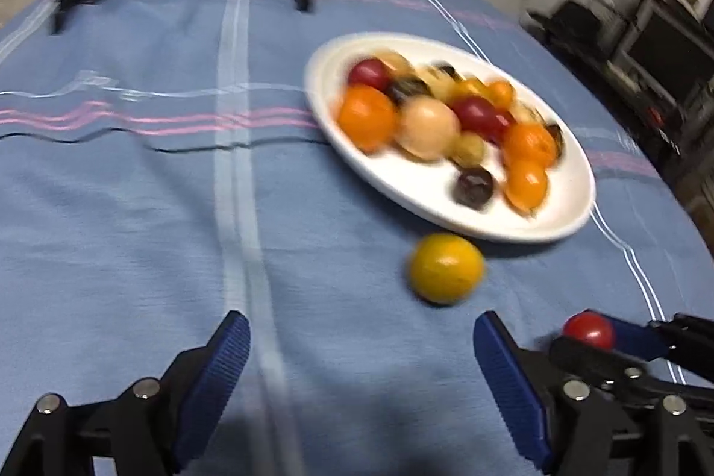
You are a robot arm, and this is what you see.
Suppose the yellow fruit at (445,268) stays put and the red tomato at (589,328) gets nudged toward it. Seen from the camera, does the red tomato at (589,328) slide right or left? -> Left.
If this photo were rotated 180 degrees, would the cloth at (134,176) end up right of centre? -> Yes.
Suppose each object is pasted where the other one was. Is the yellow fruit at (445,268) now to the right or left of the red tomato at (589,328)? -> Right.
